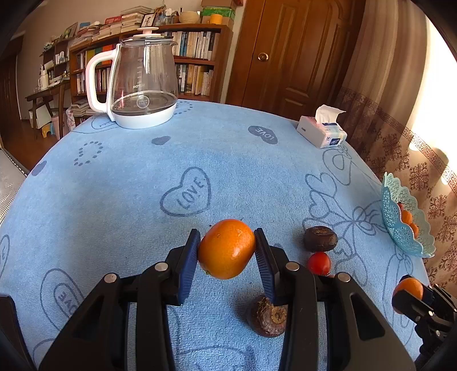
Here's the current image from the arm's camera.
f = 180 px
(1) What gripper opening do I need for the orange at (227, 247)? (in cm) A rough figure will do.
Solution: 3
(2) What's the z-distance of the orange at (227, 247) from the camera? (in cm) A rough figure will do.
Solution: 10
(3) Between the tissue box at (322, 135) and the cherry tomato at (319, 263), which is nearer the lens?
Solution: cherry tomato
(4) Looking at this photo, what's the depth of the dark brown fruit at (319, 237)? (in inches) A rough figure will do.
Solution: 6
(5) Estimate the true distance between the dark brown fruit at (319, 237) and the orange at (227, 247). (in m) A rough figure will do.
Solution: 0.12
